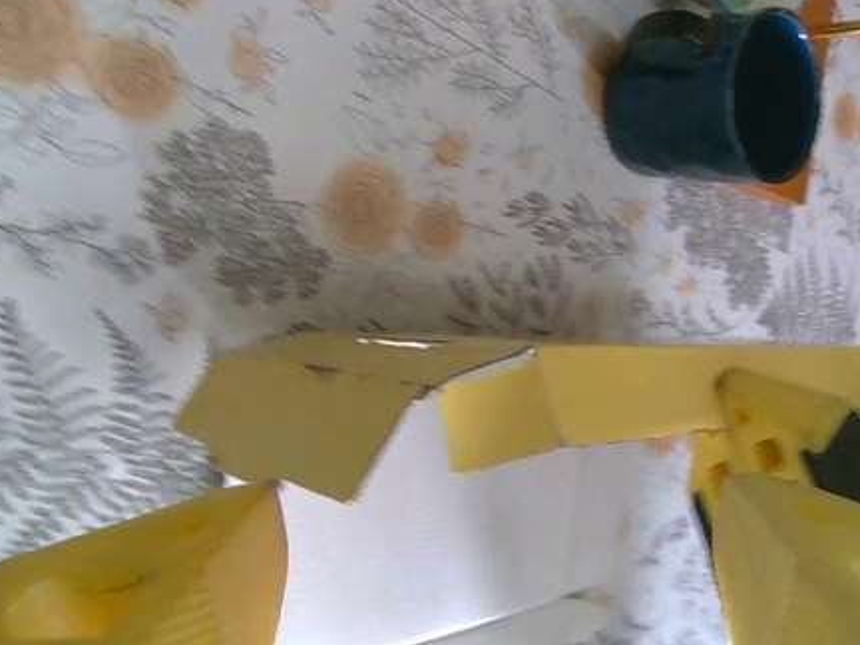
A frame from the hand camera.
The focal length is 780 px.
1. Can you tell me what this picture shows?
Yellow gripper fingers are near an open yellow and white box-like object on a cloth patterned with grey plants and peach circles, with a dark blue mug at the upper right.
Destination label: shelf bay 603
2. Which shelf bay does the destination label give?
Shelf bay 603
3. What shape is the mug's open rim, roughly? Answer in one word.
Round
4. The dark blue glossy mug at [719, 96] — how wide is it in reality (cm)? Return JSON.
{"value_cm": 8}
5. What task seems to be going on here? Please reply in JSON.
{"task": "handling an open box-like object with yellow flaps", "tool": "yellow two-fingered gripper"}
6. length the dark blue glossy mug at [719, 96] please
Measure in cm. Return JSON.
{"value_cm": 12}
